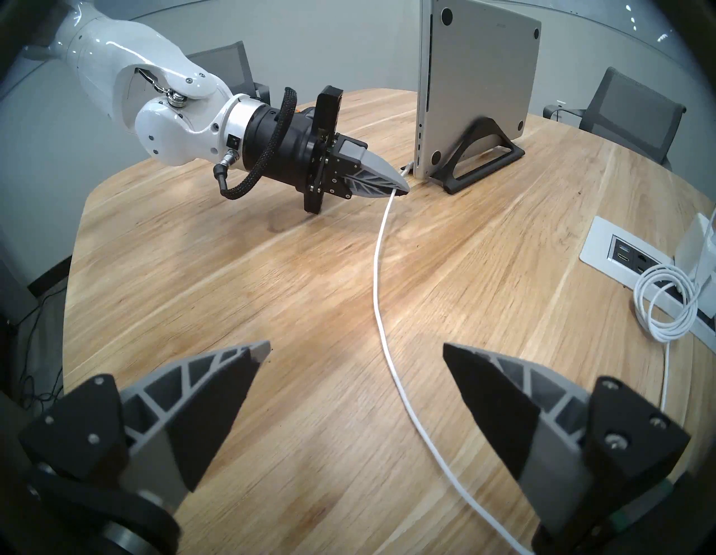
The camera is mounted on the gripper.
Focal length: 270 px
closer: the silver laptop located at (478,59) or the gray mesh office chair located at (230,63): The silver laptop.
